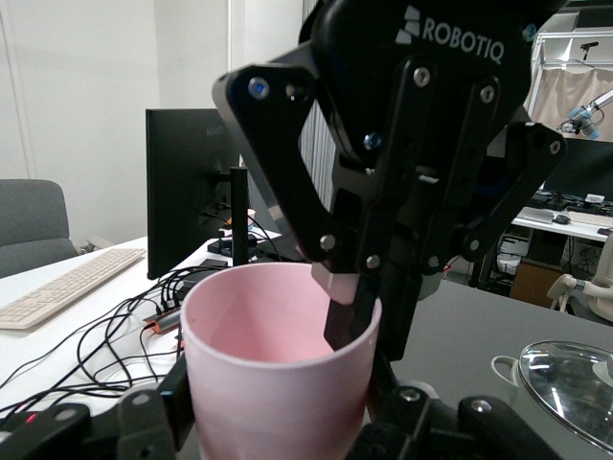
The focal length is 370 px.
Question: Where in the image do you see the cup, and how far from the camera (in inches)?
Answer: (279, 383), 4 inches

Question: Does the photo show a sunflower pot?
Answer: no

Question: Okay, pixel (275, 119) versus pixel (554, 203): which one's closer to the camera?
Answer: Pixel (275, 119), by the look of it.

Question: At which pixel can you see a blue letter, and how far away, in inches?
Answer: I don't see any blue letter in this image.

